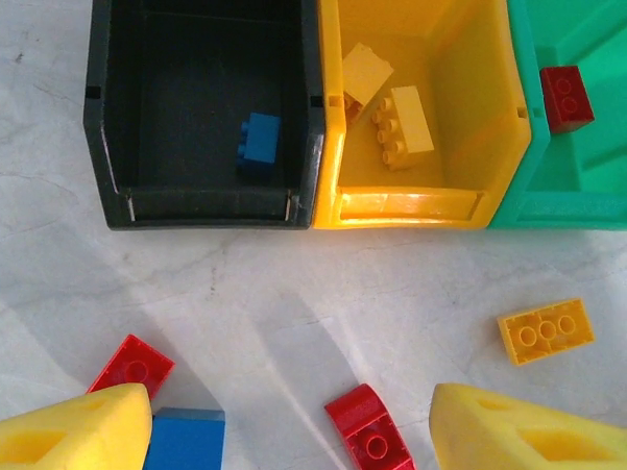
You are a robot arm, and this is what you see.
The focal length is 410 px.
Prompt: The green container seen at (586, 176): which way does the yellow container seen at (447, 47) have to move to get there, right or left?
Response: Right

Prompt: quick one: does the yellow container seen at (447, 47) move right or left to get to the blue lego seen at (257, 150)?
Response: Left

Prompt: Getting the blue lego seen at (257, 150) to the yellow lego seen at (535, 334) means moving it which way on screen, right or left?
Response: Right

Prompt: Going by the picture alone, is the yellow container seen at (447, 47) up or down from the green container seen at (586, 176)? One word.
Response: Up

